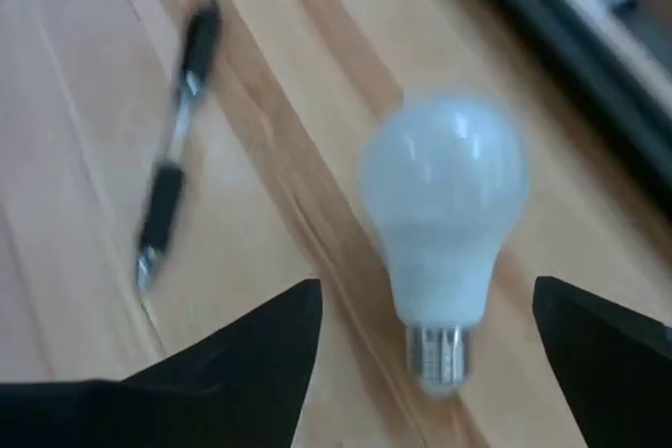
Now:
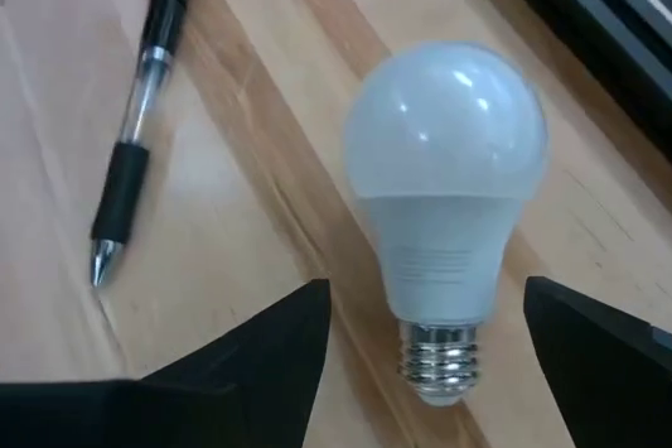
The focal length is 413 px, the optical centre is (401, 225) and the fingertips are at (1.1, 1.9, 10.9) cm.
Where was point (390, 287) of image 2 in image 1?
[397, 294]
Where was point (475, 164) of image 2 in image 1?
[471, 198]
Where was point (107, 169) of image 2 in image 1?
[147, 186]
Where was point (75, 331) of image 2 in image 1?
[121, 330]
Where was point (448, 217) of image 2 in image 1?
[446, 242]
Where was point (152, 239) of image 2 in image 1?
[188, 248]
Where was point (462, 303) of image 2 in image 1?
[457, 311]
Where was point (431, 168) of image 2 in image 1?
[436, 199]
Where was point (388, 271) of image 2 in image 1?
[397, 285]
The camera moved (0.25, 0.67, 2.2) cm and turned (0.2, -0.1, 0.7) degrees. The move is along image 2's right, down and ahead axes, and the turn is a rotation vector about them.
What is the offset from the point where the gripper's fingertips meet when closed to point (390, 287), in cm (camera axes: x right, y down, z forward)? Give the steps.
Same point in image 1: (397, 294)
Lens distortion: small
Corrected for the turn = (397, 294) rotated by (-0.2, 0.1, -0.7) degrees = (399, 296)
Disparity in x = 399 - 390 = 9 px, too small to triangulate
Estimated depth ≈ 11.0 cm
Right of the camera = (x - centre x) × depth / focal length = (390 - 401) × 11.0 / 413 = -0.3 cm
Down from the camera = (y - centre y) × depth / focal length = (287 - 225) × 11.0 / 413 = 1.7 cm
Offset = (right, down, depth) - fingertips = (-0.3, 1.7, 11.0) - (1.1, 1.9, 10.9) = (-1.4, -0.2, 0.1) cm
Would the fingertips close on that exact spot? yes
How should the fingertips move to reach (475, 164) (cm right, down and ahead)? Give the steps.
Same point in image 1: (471, 198)
Lens distortion: small
Corrected for the turn = (471, 198) rotated by (-0.2, 0.1, -0.7) degrees = (471, 199)
Disparity in y = 199 - 164 = 35 px
Pixels from centre = 199 - 225 = -26 px
Depth = (focal length × move down - pixels from centre × move ahead) / disparity = (413 × 0.67 - (-26) × 2.2) / 35 = (276.71 - (-57.2)) / 35 = 333.91 / 35 = 9.5 cm
Right of the camera = (x - centre x) × depth / focal length = (475 - 401) × 9.5 / 413 = 1.7 cm
Down from the camera = (y - centre y) × depth / focal length = (164 - 225) × 9.5 / 413 = -1.4 cm
Offset = (right, down, depth) - fingertips = (1.7, -1.4, 9.5) - (1.1, 1.9, 10.9) = (0.6, -3.3, -1.4) cm
Would the fingertips close on that exact spot? no
